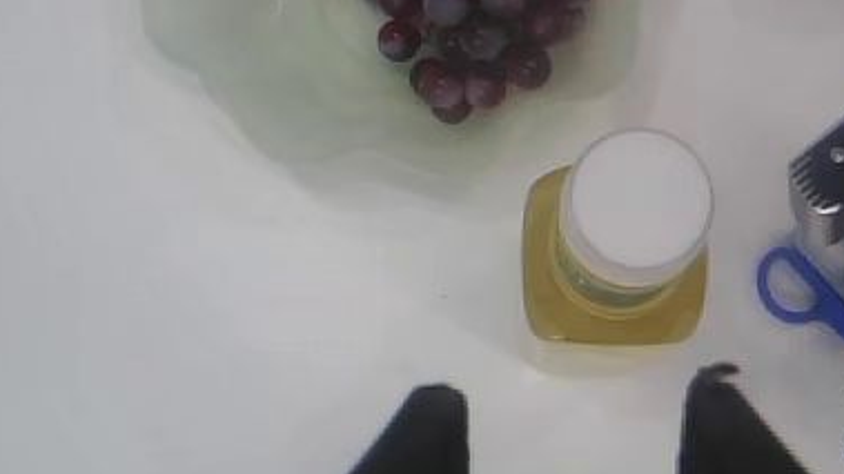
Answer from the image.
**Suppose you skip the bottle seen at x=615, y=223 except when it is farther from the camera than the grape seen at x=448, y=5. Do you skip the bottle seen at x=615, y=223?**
Yes

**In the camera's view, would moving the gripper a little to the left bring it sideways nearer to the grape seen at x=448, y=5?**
Yes

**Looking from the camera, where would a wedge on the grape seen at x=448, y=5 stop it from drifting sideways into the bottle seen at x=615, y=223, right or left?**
Right

